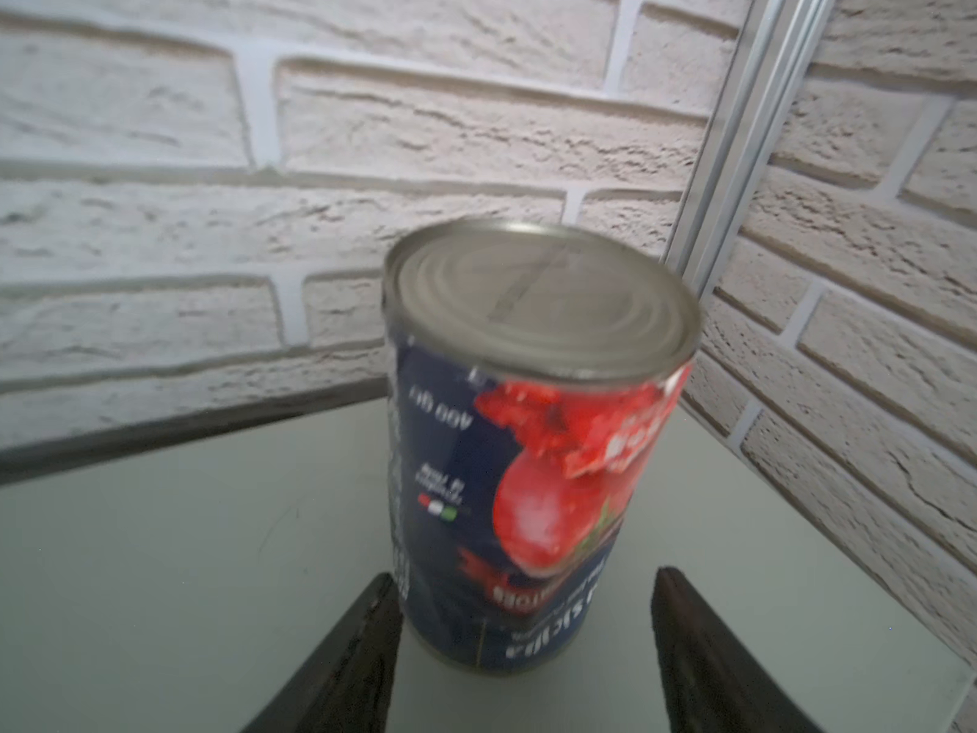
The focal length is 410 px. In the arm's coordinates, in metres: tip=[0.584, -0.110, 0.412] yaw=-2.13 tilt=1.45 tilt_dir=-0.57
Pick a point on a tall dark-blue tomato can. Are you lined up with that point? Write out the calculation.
Tall dark-blue tomato can: pixel (521, 457)
Going straight down, the gripper lands at: (521, 591)
Error right in the picture ≈ -0.004 m
Error up in the picture ≈ 0.003 m
Picture right, in the arm's axes = (cos(yaw), sin(yaw)) = (cos(-2.13), sin(-2.13)) = (-0.531, -0.848)
Picture up, in the arm's axes = (-sin(yaw), cos(yaw)) = (0.848, -0.531)
Move = error right × picture right + error up × picture up = -0.004 × (-0.531, -0.848) + 0.003 × (0.848, -0.531) = (0.005, 0.002) m
Goal = tip + move = (0.584, -0.110) + (0.005, 0.002) = (0.589, -0.108) m
Distance to move = √(0.005² + 0.002²) = 0.005 m
Lined up (within 0.02 m)? 0.005 < 0.02, so yes
